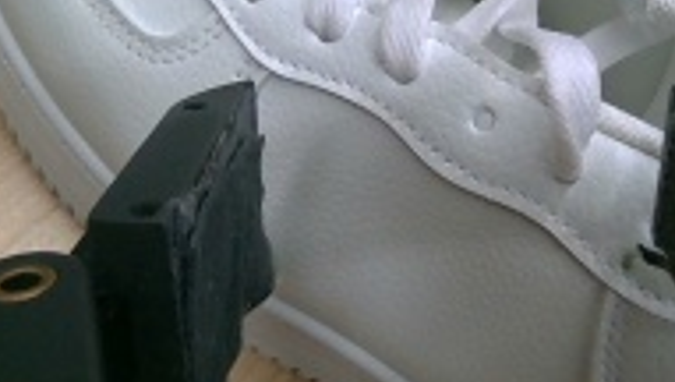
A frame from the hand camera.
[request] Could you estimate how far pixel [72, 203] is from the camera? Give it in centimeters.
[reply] The depth is 17.7 centimeters.
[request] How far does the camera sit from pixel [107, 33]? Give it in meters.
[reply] The depth is 0.148 meters.
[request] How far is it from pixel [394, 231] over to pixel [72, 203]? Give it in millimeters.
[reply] About 80 millimeters, straight-line.
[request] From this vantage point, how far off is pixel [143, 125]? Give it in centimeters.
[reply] The depth is 14.9 centimeters.
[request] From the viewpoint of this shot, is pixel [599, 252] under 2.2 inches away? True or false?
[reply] False.
